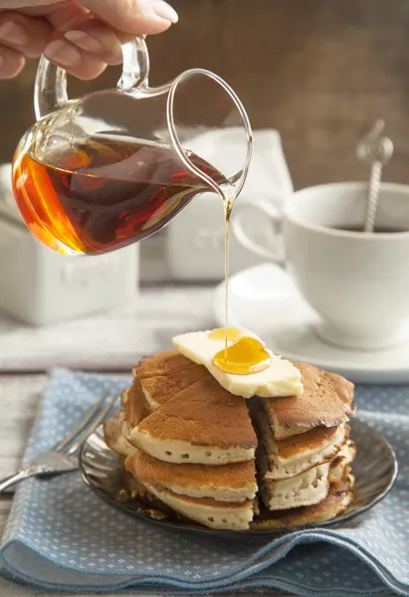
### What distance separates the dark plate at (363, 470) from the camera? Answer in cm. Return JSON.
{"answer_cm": 73.4}

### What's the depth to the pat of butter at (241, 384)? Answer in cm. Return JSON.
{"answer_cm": 68.8}

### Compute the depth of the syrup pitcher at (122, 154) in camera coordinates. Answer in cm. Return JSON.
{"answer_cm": 68.2}

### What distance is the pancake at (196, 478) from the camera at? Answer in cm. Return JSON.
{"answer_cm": 67.0}

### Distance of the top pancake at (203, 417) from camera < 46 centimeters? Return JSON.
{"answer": false}

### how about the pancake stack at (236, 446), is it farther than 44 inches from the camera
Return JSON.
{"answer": false}

